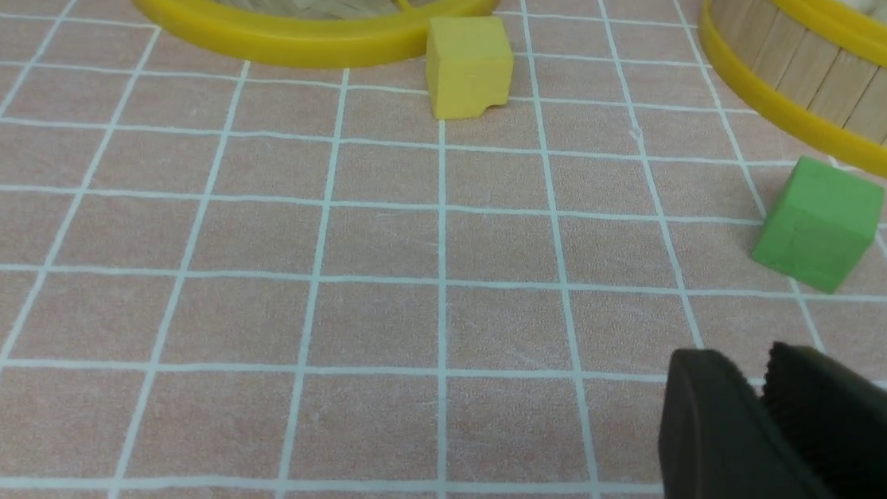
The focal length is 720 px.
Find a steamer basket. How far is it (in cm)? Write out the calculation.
Location: (861, 90)
Edge pixels: (801, 138), (879, 23)
Span in pixels = √((879 − 801)² + (138 − 23)²) = 139 px
True span ≈ 6.4 cm
Distance from the camera = focal length × true span / span in pixels = 720 × 6.4 / 139 = 33.2 cm
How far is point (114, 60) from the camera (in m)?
0.347
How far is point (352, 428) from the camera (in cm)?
23.2
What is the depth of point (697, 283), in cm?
29.0
